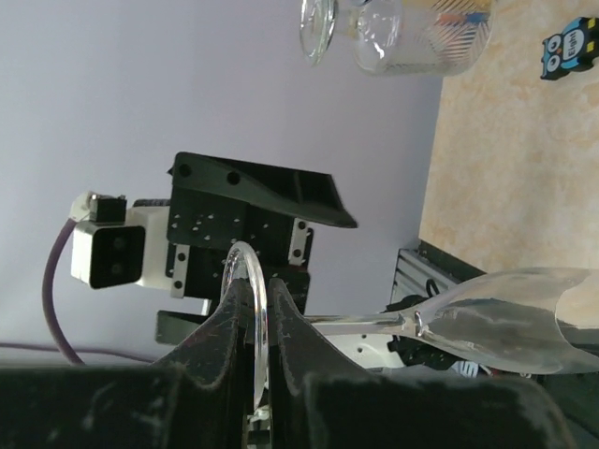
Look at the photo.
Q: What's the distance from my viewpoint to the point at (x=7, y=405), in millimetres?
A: 30mm.
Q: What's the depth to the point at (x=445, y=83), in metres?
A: 0.741m.
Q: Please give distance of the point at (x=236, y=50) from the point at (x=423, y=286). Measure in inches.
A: 21.8in.
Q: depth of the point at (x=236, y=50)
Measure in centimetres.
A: 72.5cm.
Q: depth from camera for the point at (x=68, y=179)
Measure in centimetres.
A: 71.6cm.
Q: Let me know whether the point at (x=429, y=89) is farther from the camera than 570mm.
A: Yes.
